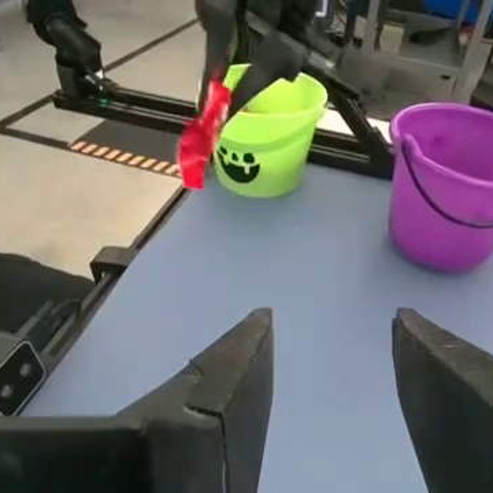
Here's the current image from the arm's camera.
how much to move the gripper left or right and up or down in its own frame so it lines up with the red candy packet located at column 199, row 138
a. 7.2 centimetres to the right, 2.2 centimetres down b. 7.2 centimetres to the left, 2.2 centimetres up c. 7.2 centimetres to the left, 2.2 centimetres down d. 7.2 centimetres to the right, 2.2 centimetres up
b. 7.2 centimetres to the left, 2.2 centimetres up

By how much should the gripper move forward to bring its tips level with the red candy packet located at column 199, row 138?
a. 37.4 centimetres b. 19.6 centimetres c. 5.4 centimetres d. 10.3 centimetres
b. 19.6 centimetres

